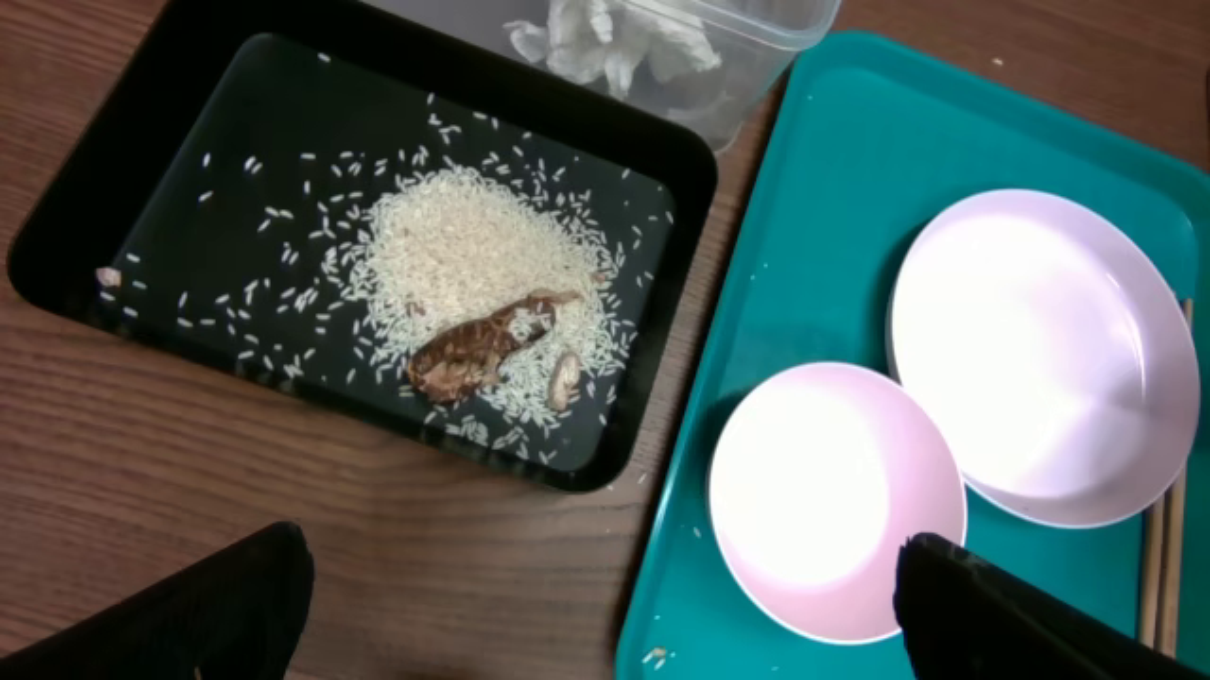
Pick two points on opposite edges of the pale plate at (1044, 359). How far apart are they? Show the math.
True span ≈ 18.6 cm
Edges: (949, 208), (1149, 504)
Span in pixels = √((1149 − 949)² + (504 − 208)²) = 357 px
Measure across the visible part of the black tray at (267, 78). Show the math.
True span ≈ 26.9 cm
Edges: (95, 119), (670, 320)
Span in pixels = √((670 − 95)² + (320 − 119)²) = 609 px
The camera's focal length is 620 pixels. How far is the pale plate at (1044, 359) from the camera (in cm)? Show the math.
Depth = focal length × true span ÷ span in pixels = 620 × 18.6 ÷ 357 = 32.3 cm
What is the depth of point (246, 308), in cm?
29.0
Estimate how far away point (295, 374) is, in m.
0.288
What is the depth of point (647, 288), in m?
0.323
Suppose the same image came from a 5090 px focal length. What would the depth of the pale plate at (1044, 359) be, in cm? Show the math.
Depth = focal length × true span ÷ span in pixels = 5090 × 18.6 ÷ 357 = 265.2 cm
